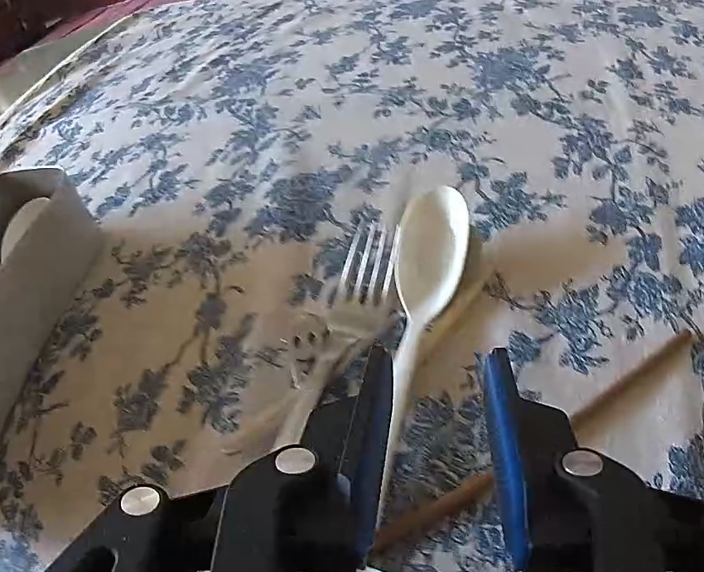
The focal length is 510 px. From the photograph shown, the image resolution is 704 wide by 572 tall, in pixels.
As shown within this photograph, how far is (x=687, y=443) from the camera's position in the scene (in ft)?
0.501

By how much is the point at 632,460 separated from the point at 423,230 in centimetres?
13.3

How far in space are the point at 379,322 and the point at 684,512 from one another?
6.53 inches

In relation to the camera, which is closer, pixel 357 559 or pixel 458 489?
pixel 357 559

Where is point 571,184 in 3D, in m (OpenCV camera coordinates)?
(0.117, -0.054, 0.253)

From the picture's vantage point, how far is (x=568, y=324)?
200mm

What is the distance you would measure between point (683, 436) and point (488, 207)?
0.494ft

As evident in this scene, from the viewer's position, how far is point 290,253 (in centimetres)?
26.2

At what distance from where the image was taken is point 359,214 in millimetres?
272

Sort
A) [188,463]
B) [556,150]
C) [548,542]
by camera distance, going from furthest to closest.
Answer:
1. [556,150]
2. [188,463]
3. [548,542]

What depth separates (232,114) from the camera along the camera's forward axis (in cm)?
37.9

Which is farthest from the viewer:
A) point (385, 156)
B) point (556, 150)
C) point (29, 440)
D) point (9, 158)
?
point (9, 158)

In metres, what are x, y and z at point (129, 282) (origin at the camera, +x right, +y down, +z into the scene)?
(-0.130, 0.000, 0.278)

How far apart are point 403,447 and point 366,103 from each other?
24.8 centimetres

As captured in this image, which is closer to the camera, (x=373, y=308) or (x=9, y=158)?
(x=373, y=308)

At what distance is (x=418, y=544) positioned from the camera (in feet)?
0.520

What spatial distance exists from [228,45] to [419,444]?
18.56 inches

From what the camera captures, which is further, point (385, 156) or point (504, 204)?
point (385, 156)

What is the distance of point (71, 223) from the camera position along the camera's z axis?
10.85 inches

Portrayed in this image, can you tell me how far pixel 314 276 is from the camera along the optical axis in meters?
0.250

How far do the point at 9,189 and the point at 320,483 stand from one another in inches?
14.05

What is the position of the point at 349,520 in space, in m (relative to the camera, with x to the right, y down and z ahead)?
(-0.001, 0.036, 0.074)

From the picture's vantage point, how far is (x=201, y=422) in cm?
20.9
